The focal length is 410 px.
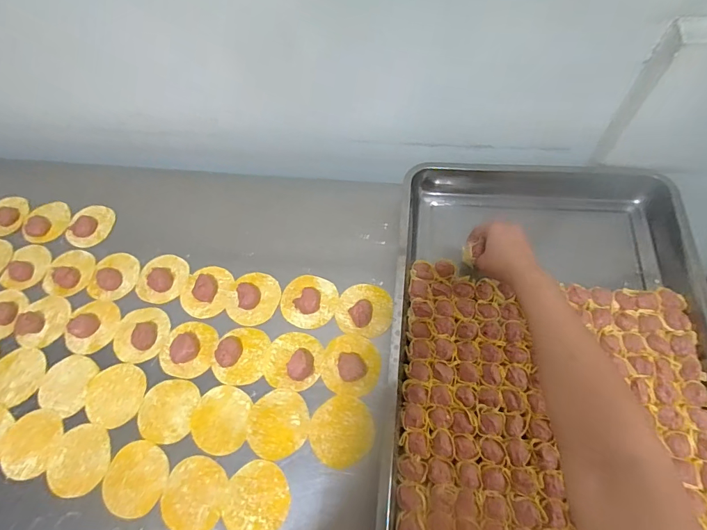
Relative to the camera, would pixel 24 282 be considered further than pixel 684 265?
Yes

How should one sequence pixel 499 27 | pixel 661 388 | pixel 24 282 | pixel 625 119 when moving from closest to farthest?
pixel 661 388, pixel 625 119, pixel 24 282, pixel 499 27

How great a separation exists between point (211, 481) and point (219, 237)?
0.461 meters

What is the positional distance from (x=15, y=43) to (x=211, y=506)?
68.06 inches

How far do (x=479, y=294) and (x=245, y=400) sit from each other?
0.348 meters

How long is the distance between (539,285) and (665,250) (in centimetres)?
30.3

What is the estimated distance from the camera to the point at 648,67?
0.496 meters

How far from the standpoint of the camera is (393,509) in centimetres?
45.1

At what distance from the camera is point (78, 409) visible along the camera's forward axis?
558mm

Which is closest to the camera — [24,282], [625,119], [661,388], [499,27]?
[661,388]

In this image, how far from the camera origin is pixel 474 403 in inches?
19.39

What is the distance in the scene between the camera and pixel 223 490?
19.65 inches

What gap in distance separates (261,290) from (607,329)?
47.3 centimetres

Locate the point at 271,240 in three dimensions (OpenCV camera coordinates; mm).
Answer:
(-171, -51, 845)

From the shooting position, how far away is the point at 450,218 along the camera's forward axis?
833mm

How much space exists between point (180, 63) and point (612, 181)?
0.771 meters

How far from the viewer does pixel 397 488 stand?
461 mm

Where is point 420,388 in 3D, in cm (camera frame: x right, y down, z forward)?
(8.3, 15.3, 50.7)

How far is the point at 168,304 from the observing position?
0.620 m

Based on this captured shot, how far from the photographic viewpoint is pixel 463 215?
81.8cm

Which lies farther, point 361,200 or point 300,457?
point 361,200

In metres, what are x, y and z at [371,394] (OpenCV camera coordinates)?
(0.023, 0.169, 0.534)

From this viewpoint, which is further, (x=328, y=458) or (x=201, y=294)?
(x=201, y=294)
